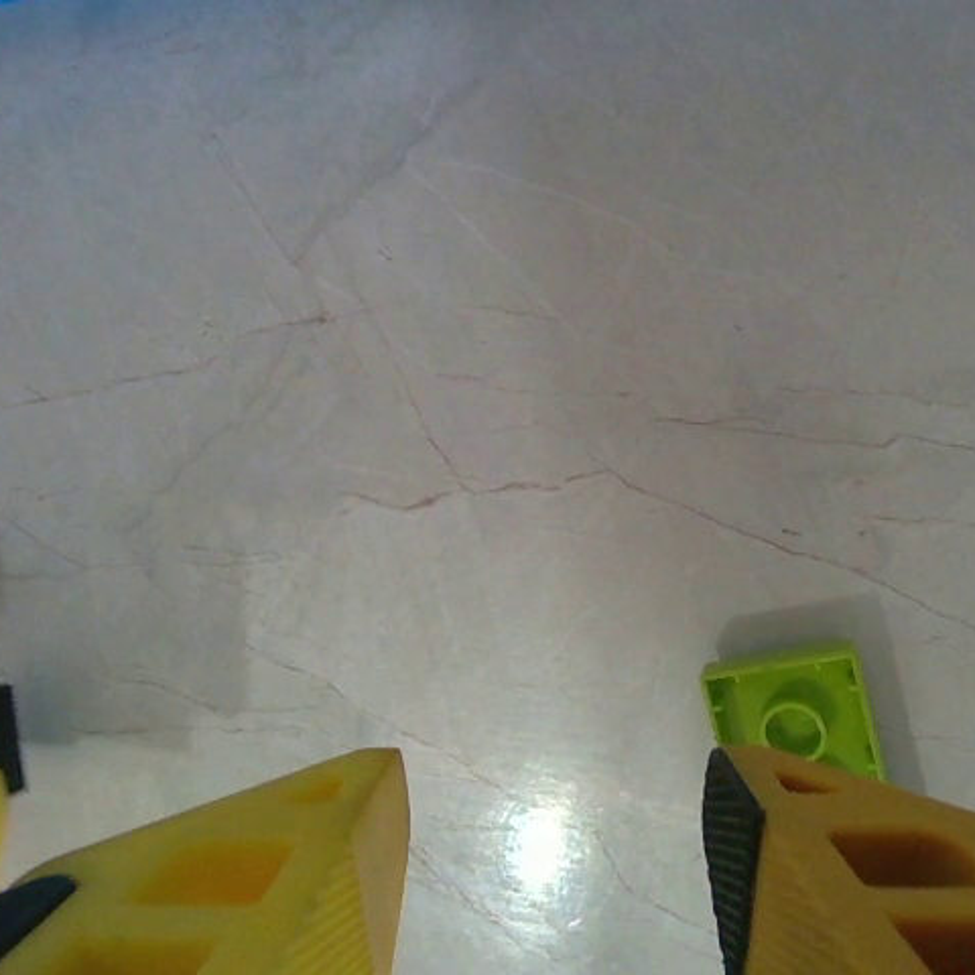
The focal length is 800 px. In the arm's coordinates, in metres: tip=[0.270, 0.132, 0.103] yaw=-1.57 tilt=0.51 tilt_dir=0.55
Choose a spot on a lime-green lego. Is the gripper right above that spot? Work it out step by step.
Lime-green lego: pixel (801, 701)
Spot straight below the gripper: (668, 632)
Gap right in the image ≈ 0.028 m
Gap up in the image ≈ -0.011 m
Image right, in the arm's axes = (cos(yaw), sin(yaw)) = (cos(-1.57), sin(-1.57)) = (0.001, -1.000)
Image up, in the arm's axes = (-sin(yaw), cos(yaw)) = (1.000, 0.001)
Move = gap right * image right + gap up * image up = 0.028 * (0.001, -1.000) + (-0.011) * (1.000, 0.001) = (-0.011, -0.028) m
Target = tip + move = (0.270, 0.132) + (-0.011, -0.028) = (0.259, 0.104) m
Length of the move = sqrt((-0.011)^2 + (-0.028)^2) = 0.030 m
Lined up (within 0.02 m)? 0.030 >= 0.02, so no
